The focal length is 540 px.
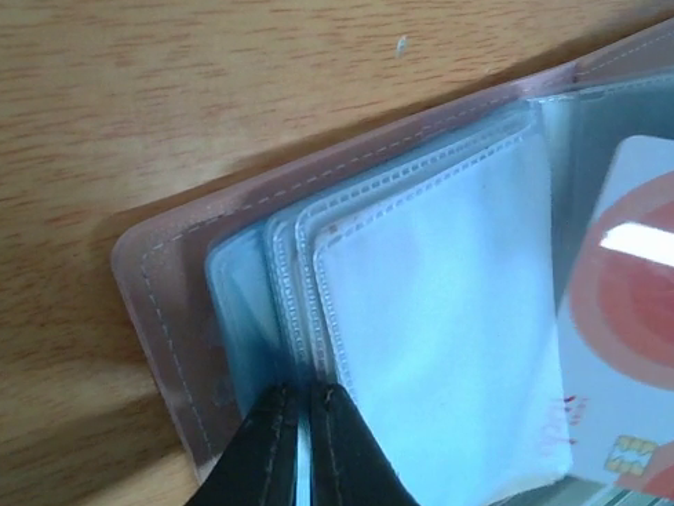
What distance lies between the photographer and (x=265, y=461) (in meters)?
0.07

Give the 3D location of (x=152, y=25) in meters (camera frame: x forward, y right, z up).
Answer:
(0.067, -0.024, 0.030)

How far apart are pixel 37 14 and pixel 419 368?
3.36 inches

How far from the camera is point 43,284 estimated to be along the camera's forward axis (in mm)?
71

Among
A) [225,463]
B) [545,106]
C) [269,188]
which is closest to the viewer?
[225,463]

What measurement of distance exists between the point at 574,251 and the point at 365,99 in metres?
0.06

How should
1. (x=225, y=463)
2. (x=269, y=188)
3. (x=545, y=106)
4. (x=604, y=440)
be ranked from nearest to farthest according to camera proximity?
(x=225, y=463) → (x=269, y=188) → (x=545, y=106) → (x=604, y=440)

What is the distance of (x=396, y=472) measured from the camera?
0.211 ft

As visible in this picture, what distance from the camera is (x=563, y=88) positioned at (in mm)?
118

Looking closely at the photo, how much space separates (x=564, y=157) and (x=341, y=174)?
0.06m

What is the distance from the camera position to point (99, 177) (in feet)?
0.23

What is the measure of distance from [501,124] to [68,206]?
0.250 ft

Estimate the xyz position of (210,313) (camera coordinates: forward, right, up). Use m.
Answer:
(0.086, -0.020, -0.010)

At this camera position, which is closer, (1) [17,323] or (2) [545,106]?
(1) [17,323]

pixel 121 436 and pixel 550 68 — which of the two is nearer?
pixel 121 436

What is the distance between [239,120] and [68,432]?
0.179 feet

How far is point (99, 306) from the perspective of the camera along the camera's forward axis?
7.7 cm

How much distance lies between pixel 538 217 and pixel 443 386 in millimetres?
41

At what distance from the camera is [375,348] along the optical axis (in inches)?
3.78

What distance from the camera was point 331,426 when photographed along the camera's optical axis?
0.256ft

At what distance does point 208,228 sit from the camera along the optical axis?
8.1cm

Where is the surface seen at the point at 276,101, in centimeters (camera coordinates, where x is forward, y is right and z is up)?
(8.2, -0.9, 2.3)

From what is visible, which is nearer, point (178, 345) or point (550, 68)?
point (178, 345)
